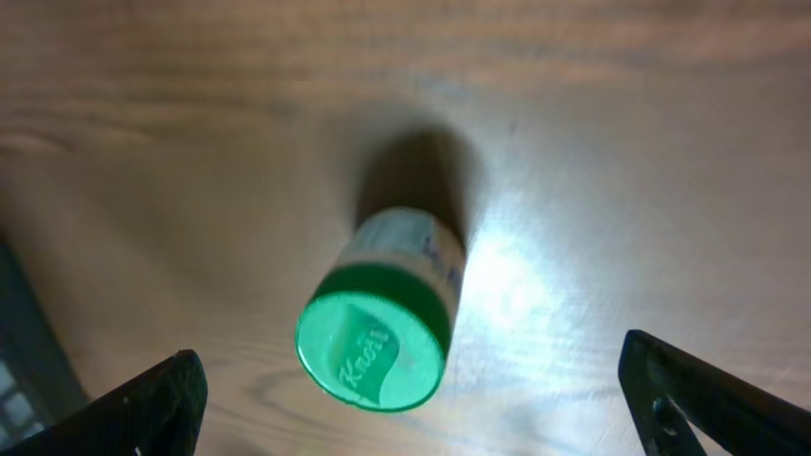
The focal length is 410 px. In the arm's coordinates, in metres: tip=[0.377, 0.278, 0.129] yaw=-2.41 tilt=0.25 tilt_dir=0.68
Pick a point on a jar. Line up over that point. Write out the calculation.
Jar: pixel (379, 332)
Where the gripper would land: (468, 191)
Gap right in the picture ≈ -0.022 m
Gap up in the picture ≈ -0.032 m
Picture right, in the arm's axes = (cos(yaw), sin(yaw)) = (cos(-2.41), sin(-2.41)) = (-0.744, -0.668)
Picture up, in the arm's axes = (-sin(yaw), cos(yaw)) = (0.668, -0.744)
Move = gap right × picture right + gap up × picture up = -0.022 × (-0.744, -0.668) + (-0.032) × (0.668, -0.744) = (-0.005, 0.039) m
Target = tip + move = (0.377, 0.278) + (-0.005, 0.039) = (0.372, 0.317) m
Distance to move = √((-0.005)² + 0.039²) = 0.039 m
Already lined up (within 0.02 m)? 0.039 ≥ 0.02, so no
